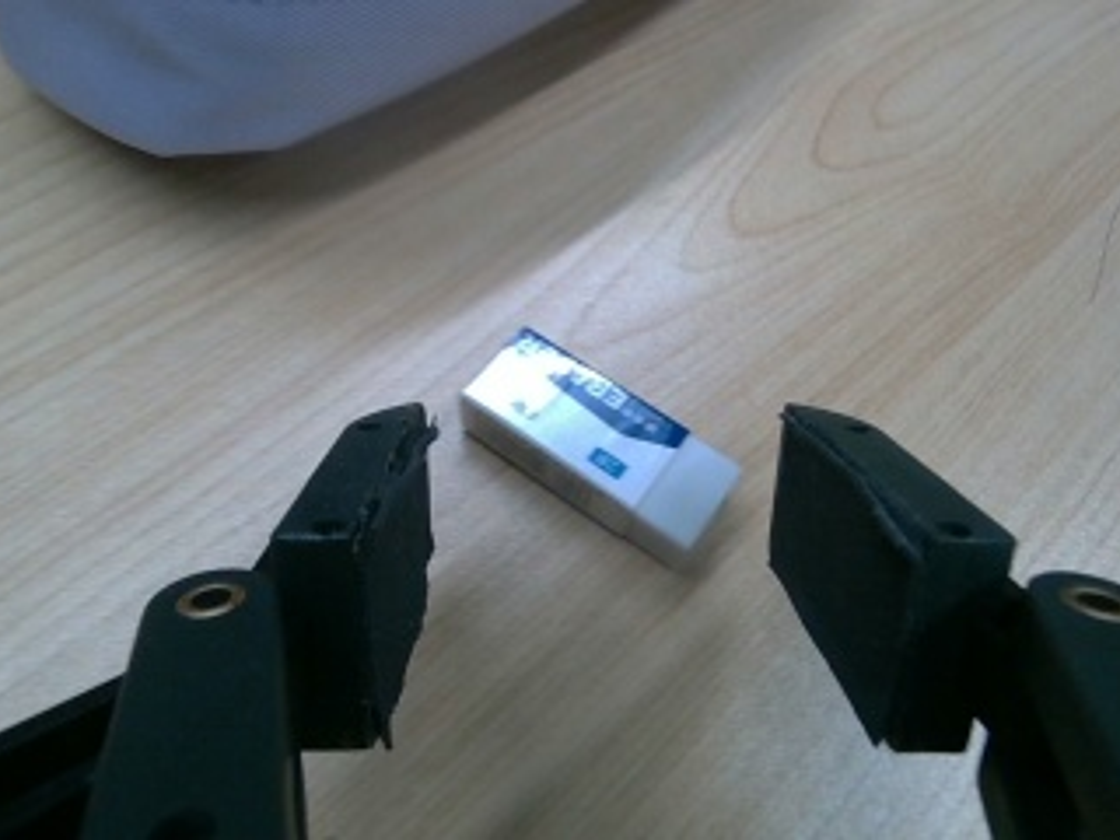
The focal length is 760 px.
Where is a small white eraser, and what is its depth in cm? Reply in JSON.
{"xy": [600, 442], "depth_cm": 11.7}
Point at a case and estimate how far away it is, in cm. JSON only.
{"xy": [260, 61], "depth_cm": 11.6}
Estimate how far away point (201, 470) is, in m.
0.125
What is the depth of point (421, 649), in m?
0.113
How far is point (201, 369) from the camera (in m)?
0.134
